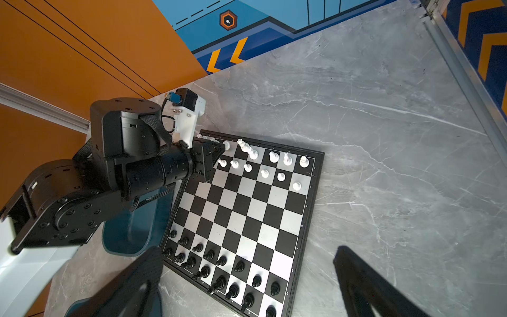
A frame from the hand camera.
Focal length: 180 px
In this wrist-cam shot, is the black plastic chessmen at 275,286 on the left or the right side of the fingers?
right

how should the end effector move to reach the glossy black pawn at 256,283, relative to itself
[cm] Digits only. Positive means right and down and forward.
(1.8, 25.2, 12.5)

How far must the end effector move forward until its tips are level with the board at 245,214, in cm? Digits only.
21.9

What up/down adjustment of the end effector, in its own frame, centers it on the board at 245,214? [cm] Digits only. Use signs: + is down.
18.8

